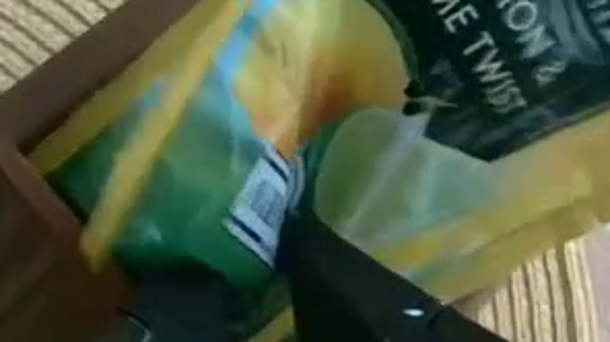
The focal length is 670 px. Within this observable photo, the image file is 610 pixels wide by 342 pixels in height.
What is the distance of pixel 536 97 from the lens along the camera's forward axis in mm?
118

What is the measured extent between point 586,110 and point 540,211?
19 millimetres

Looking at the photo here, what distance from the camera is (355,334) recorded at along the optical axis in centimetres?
7.6

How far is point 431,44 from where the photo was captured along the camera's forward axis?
0.12 meters

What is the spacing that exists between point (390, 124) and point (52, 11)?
3.62 inches

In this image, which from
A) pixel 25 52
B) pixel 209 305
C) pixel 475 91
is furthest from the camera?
pixel 25 52

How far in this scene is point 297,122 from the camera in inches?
4.31

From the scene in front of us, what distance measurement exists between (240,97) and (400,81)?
3.1 cm

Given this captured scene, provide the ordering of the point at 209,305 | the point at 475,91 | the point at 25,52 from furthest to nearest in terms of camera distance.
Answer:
the point at 25,52 → the point at 475,91 → the point at 209,305

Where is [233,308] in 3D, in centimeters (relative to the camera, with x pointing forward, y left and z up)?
(9.5, 1.0, -1.9)

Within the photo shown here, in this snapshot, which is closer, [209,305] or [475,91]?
[209,305]

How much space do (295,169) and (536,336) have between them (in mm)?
106

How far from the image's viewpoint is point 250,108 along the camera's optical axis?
0.10 metres

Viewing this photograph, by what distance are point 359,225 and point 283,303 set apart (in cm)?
2.3

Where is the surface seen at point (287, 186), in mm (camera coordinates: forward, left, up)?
(109, 3, -2)

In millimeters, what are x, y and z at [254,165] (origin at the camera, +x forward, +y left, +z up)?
(102, 8, 1)

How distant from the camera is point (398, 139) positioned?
0.12 metres

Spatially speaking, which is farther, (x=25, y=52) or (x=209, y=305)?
(x=25, y=52)

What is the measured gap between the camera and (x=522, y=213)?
12.4 cm

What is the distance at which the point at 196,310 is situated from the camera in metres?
0.07

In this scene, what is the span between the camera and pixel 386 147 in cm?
12.0

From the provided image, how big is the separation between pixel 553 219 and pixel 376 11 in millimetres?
48
